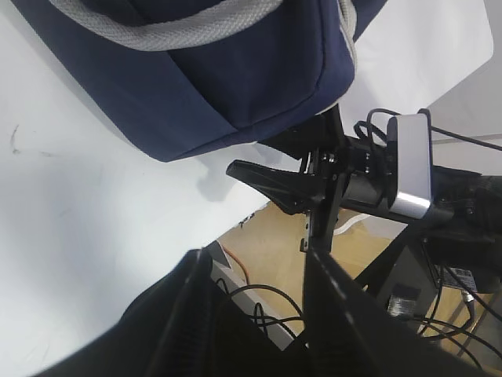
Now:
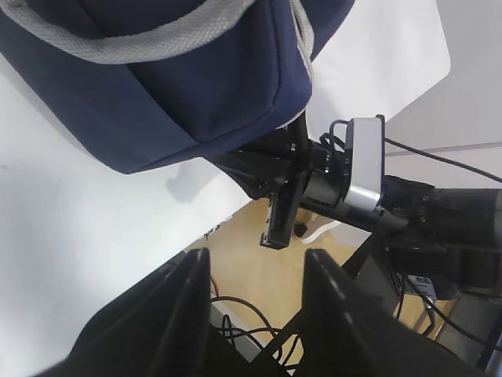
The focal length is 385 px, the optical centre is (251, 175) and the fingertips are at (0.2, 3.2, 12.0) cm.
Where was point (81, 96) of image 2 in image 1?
[122, 85]
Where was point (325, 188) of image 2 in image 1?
[366, 188]
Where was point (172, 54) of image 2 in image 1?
[213, 39]
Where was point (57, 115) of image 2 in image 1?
[98, 103]
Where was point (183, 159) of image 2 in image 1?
[220, 146]
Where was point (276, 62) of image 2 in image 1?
[320, 43]
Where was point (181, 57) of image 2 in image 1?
[222, 42]
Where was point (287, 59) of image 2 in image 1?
[331, 40]
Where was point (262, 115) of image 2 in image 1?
[305, 99]
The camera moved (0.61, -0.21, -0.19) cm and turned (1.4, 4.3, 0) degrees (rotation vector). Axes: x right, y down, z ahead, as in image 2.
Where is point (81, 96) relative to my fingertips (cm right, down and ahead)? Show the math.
Same point in image 1: (122, 85)
Lens distortion: small
Corrected for the turn = (122, 85) rotated by (-1.4, -4.3, 0) degrees = (90, 92)
Disparity in x = 90 - 81 = 9 px, too small to triangulate
Depth ≈ 23.3 cm
Right of the camera = (x - centre x) × depth / focal length = (81 - 251) × 23.3 / 385 = -10.3 cm
Down from the camera = (y - centre y) × depth / focal length = (96 - 175) × 23.3 / 385 = -4.8 cm
From the fingertips = (right, down, depth) - fingertips = (-10.3, -4.8, 23.3) - (0.2, 3.2, 12.0) = (-10.5, -8.0, 11.3) cm
Between the fingers? no
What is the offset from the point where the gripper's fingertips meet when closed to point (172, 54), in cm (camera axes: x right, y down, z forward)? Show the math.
Same point in image 1: (213, 39)
Lens distortion: small
Corrected for the turn = (213, 39) rotated by (-1.4, -4.3, 0) degrees = (184, 48)
Disparity in x = 184 - 172 = 12 px
Pixels from centre = 184 - 251 = -67 px
Depth = (focal length × move right - pixels from centre × move ahead) / disparity = (385 × 0.61 - (-67) × (-0.19)) / 12 = (234.85 - 12.73) / 12 = 222.12 / 12 = 18.5 cm
Right of the camera = (x - centre x) × depth / focal length = (172 - 251) × 18.5 / 385 = -3.8 cm
Down from the camera = (y - centre y) × depth / focal length = (54 - 175) × 18.5 / 385 = -5.8 cm
From the fingertips = (right, down, depth) - fingertips = (-3.8, -5.8, 18.5) - (0.2, 3.2, 12.0) = (-4.0, -9.0, 6.5) cm
Between the fingers? no
